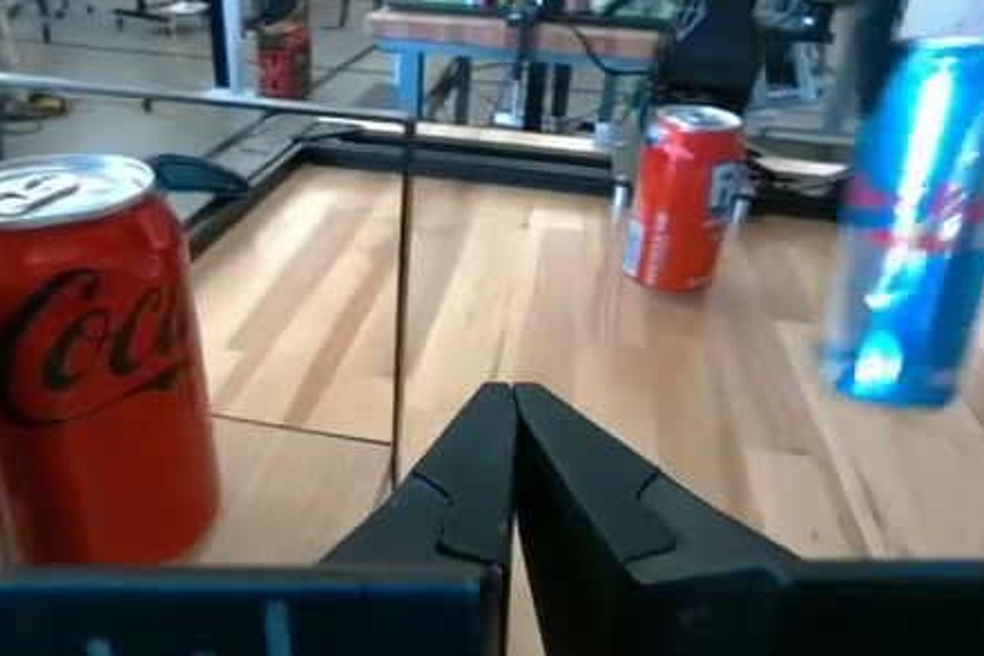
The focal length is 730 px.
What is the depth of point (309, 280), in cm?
51.1
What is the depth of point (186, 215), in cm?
56.4
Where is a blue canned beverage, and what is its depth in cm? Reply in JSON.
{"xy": [942, 137], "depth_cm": 24.5}
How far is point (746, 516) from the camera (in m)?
0.330
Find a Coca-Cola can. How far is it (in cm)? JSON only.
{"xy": [54, 251], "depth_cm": 17.3}
